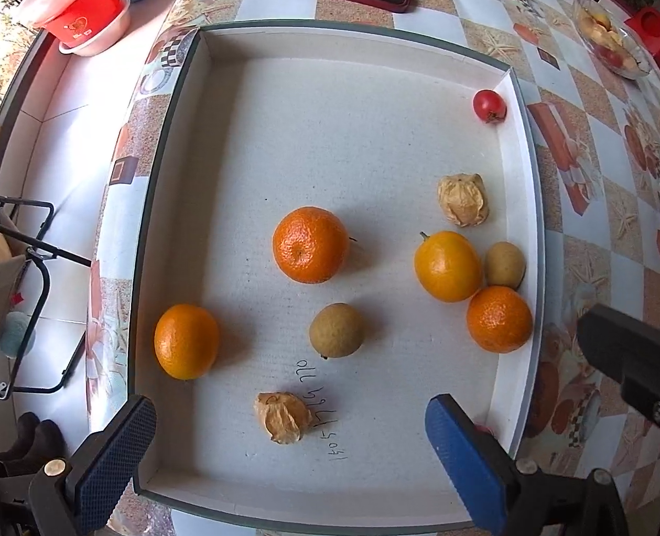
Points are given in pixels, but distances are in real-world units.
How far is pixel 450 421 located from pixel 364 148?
0.15 m

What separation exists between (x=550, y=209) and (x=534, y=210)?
0.05m

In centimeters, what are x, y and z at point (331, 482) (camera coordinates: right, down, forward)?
(0.4, 12.3, 15.7)

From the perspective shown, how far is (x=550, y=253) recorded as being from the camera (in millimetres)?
185

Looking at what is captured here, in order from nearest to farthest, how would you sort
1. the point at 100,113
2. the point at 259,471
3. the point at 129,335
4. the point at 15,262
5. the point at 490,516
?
the point at 490,516, the point at 129,335, the point at 259,471, the point at 15,262, the point at 100,113

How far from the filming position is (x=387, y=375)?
0.546 feet

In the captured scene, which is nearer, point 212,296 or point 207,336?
point 207,336

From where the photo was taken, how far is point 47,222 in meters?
0.72

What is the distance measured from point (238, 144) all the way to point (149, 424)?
0.16m

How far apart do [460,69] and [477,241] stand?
123 millimetres

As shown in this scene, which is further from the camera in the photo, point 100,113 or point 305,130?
point 100,113

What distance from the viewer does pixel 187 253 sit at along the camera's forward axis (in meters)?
0.17

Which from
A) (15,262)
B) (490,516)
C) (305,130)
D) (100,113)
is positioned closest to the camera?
(490,516)

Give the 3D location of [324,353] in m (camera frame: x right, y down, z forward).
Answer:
(-0.002, 0.040, 0.148)

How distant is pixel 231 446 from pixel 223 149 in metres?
0.17

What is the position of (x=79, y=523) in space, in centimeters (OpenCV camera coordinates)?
(-5.5, 5.7, 3.8)

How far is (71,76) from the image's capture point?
798mm

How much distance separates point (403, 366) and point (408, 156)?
121 millimetres

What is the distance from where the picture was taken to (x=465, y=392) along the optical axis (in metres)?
0.17

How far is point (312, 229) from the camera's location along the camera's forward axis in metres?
0.14

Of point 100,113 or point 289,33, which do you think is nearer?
point 289,33

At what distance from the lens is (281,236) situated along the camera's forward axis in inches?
5.71

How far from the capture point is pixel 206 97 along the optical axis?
182 millimetres
